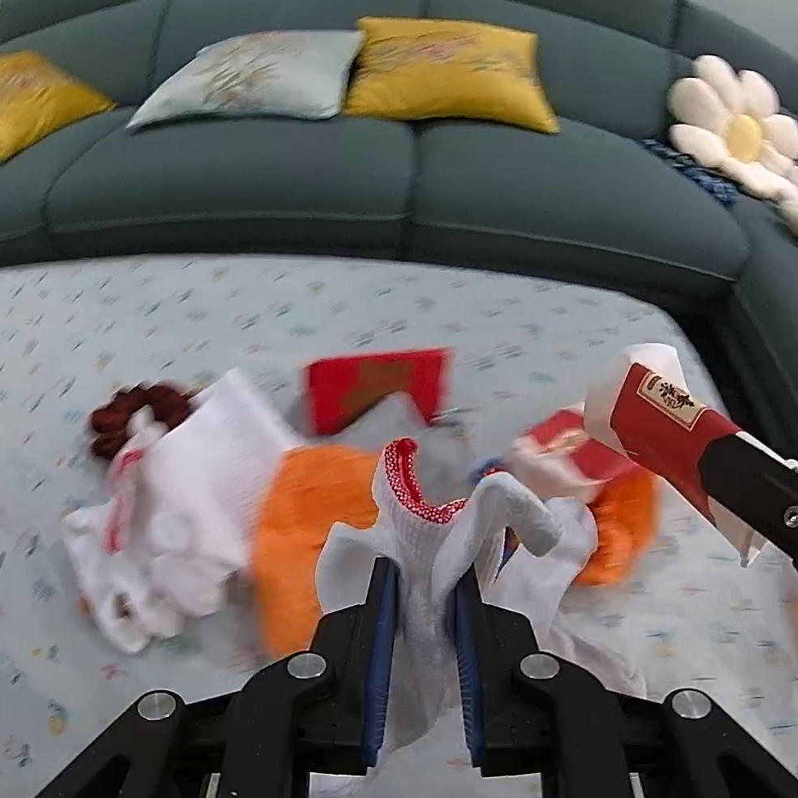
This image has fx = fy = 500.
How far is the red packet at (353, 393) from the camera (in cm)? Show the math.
Real size ≈ 9.3 cm
Edges: (304, 399), (444, 383)
Size in the image = √((444 − 304)² + (399 − 383)²) = 141 px
Depth = focal length × real size ÷ size in the image = 500 × 9.3 ÷ 141 = 33.0 cm
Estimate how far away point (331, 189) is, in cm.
72.8
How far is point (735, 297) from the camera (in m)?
0.839
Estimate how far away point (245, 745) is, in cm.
5.8
